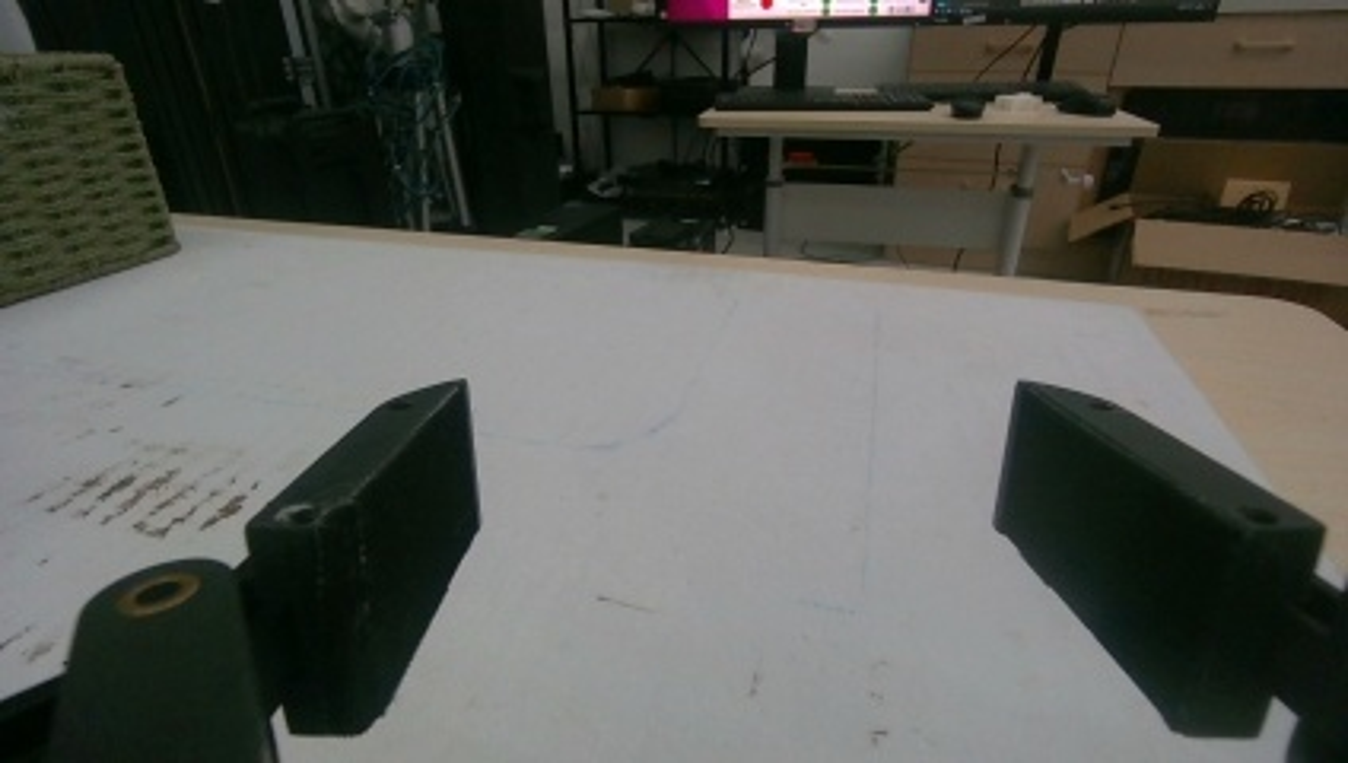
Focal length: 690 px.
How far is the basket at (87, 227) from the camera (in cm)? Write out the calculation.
Actual span: about 12.7 cm
Edges: (89, 55), (89, 278)
Span in the image = 278 - 55 = 223 px
Depth = focal length * actual span / span in the image = 690 * 12.7 / 223 = 39.3 cm
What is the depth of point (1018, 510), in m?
0.098
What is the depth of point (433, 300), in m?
0.373
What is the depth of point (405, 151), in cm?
217.3
